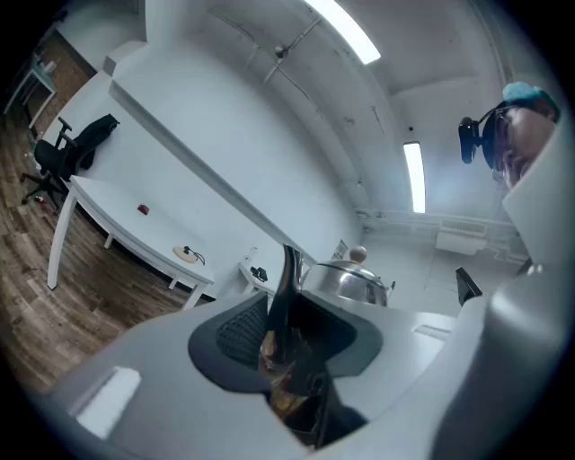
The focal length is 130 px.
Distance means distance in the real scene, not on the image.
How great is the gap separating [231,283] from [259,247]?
66.9cm

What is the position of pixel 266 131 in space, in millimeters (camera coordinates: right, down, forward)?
(-281, -1362, 1643)

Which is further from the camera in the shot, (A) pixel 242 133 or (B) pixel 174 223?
(A) pixel 242 133

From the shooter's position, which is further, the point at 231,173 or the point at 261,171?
the point at 261,171

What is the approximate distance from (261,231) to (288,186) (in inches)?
30.67

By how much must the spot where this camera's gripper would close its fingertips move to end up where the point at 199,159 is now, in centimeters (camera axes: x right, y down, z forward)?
(-99.4, -84.0, 116.6)

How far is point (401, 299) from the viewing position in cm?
203.1

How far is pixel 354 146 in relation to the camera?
2004 mm

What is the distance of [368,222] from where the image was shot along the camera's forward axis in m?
3.17

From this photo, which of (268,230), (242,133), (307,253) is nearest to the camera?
(242,133)

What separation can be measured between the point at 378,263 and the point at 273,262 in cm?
248.3

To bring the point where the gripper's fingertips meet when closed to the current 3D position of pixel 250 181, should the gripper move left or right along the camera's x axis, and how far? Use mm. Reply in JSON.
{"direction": "left", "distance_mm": 469}

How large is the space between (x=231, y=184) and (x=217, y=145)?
510 mm

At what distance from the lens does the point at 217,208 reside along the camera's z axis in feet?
5.26

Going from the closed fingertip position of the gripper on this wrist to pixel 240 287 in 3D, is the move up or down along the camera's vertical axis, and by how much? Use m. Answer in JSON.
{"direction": "down", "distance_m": 0.817}

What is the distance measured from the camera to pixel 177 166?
1.26 m

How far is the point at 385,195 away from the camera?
2.41 metres

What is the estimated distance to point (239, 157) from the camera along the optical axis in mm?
1516

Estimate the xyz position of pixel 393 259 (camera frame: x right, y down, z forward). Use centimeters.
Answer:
(245.9, 69.1, 260.2)

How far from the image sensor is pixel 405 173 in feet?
5.86

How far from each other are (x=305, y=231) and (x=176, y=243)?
1.82 metres

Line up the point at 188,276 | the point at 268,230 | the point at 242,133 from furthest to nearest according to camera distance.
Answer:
the point at 268,230, the point at 242,133, the point at 188,276

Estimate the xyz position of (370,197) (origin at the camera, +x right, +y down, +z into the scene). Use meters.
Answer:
(1.790, -0.683, 2.588)

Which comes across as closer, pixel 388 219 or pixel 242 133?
pixel 242 133

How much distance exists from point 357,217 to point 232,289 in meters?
3.12

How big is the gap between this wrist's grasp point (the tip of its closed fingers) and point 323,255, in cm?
266.0

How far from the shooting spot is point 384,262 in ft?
8.87
